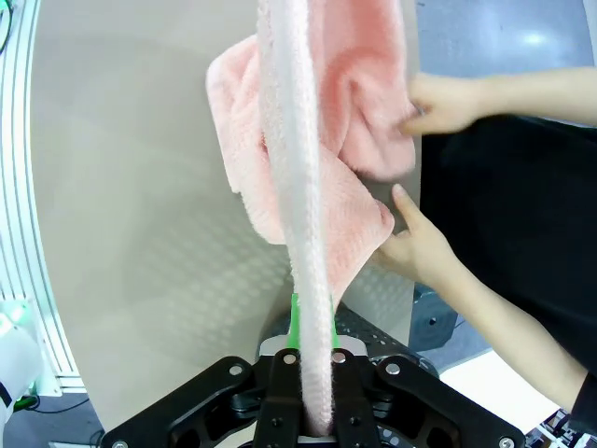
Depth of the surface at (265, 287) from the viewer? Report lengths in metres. Roughly 0.498 m
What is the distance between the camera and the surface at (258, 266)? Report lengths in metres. Roughly 0.489 m
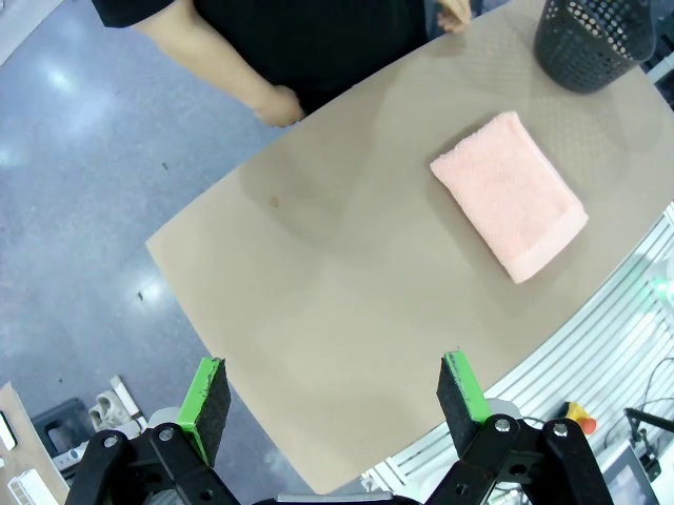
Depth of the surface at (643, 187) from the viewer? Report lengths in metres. Roughly 0.633 m
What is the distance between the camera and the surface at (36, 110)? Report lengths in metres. Roughly 1.790 m
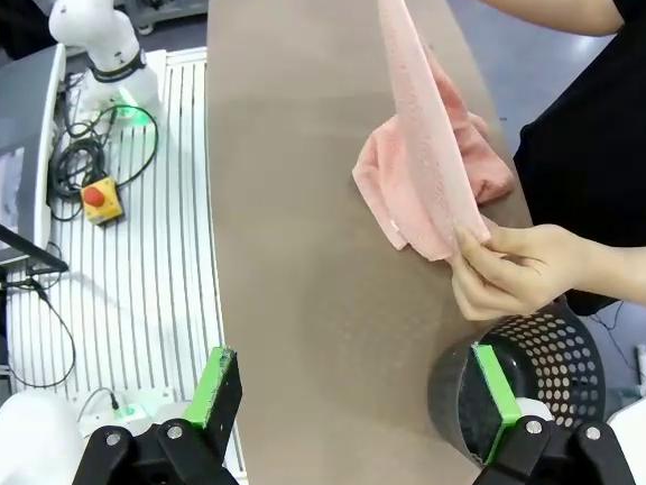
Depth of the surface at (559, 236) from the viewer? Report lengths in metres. Roughly 0.363 m
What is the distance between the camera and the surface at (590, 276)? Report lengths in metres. Roughly 0.363 m
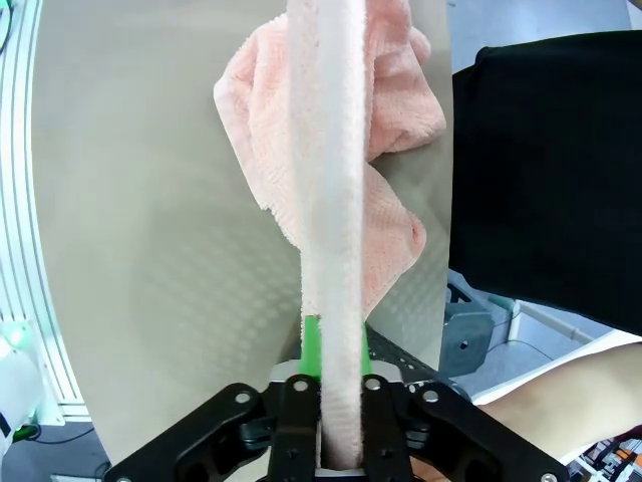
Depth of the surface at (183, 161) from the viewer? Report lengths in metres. Roughly 0.416 m
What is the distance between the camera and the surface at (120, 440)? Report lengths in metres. Roughly 0.468 m
